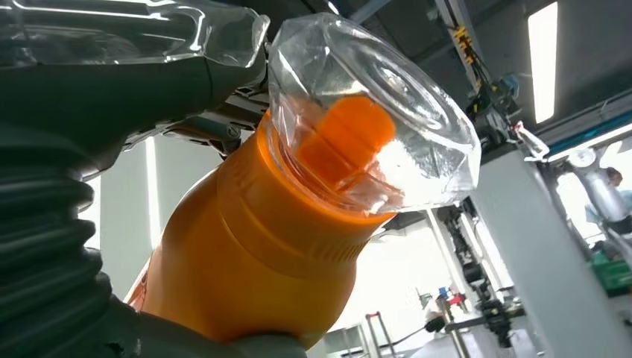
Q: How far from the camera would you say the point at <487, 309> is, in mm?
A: 1239 millimeters.
